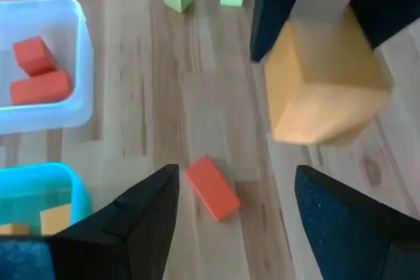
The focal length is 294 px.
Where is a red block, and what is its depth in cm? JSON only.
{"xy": [214, 188], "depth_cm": 28.8}
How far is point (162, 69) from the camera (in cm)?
35.6
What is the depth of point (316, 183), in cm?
9.0
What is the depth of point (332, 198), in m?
0.081
